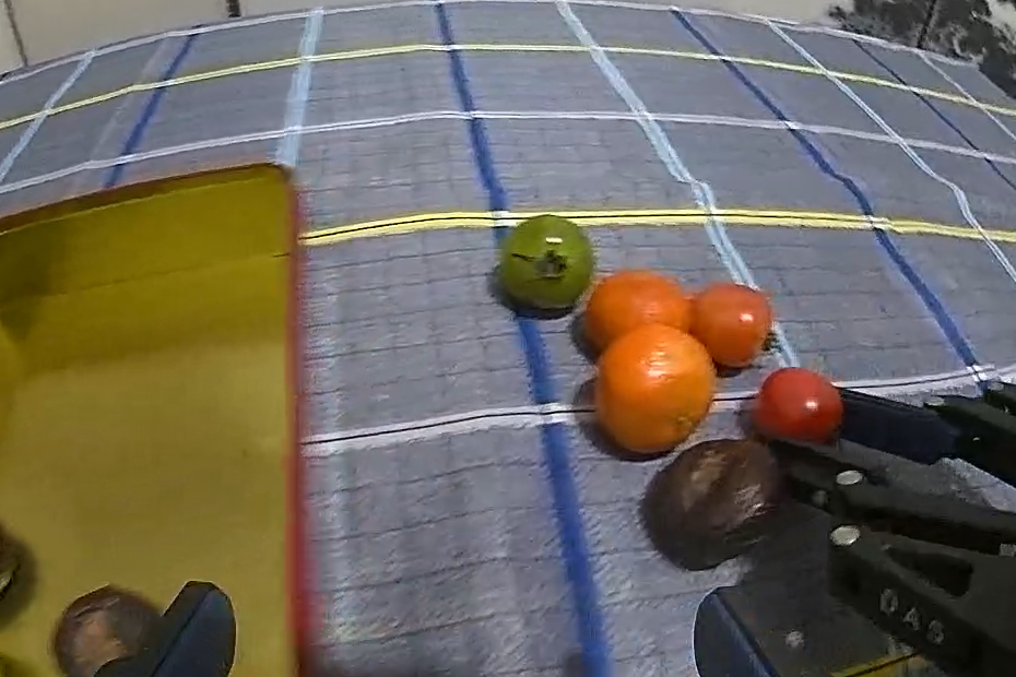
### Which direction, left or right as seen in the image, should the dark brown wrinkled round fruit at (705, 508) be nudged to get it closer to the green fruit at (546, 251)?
left

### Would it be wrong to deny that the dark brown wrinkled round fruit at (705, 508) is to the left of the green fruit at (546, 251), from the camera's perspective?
no

